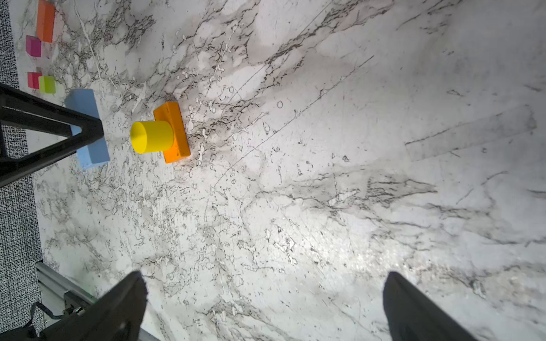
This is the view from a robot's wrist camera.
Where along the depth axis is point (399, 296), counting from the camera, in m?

~0.089m.

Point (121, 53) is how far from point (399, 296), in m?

~0.372m.

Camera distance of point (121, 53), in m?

~0.305m.

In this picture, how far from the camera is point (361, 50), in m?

~0.159m.

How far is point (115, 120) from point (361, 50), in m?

~0.335m.

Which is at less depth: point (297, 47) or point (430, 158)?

Point (430, 158).

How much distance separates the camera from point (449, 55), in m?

~0.136m.

